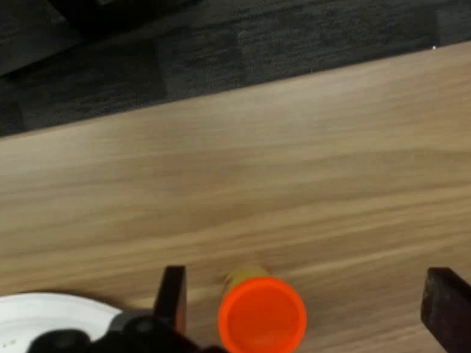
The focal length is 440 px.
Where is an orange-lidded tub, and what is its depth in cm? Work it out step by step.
Position in the image: (263, 320)
Edges: (219, 307), (306, 327)
Size in the image = sqrt((306 - 219)**2 + (327 - 307)**2) = 89 px
Physical size ~ 5.1 cm
Depth = focal length * physical size / size in the image = 440 * 5.1 / 89 = 25.2 cm
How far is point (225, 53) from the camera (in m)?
1.34
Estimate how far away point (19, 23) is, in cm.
126.4
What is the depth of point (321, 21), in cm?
134.6
